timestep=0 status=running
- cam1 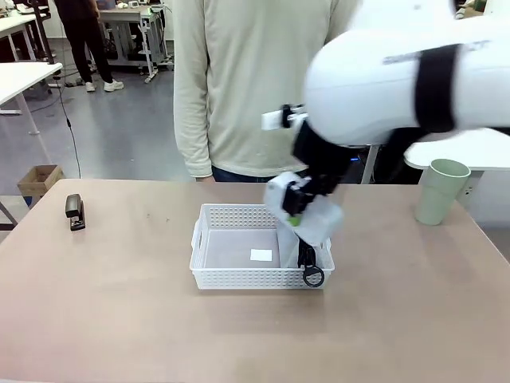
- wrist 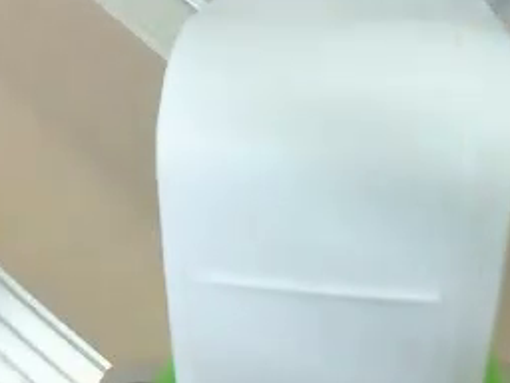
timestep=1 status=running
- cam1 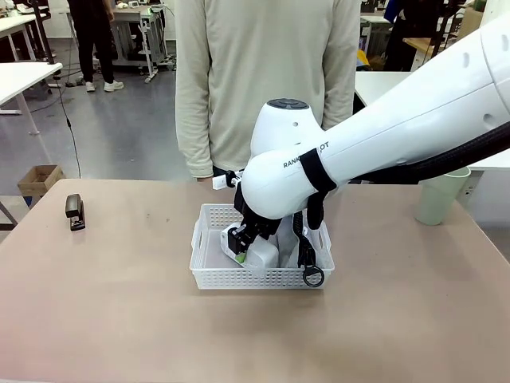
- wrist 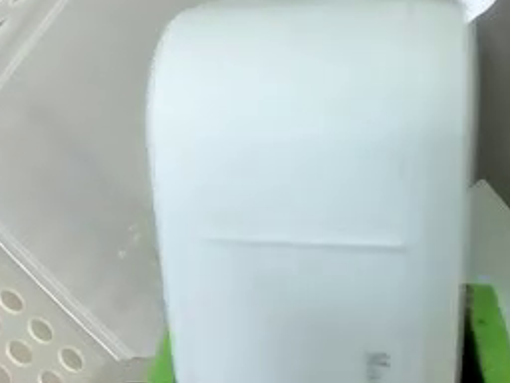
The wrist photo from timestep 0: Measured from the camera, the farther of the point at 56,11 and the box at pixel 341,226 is the point at 56,11.
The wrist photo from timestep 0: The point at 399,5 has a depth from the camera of 93 mm.
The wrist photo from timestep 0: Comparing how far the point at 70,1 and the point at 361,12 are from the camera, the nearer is the point at 361,12.
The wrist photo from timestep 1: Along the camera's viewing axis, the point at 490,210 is 172 mm out.
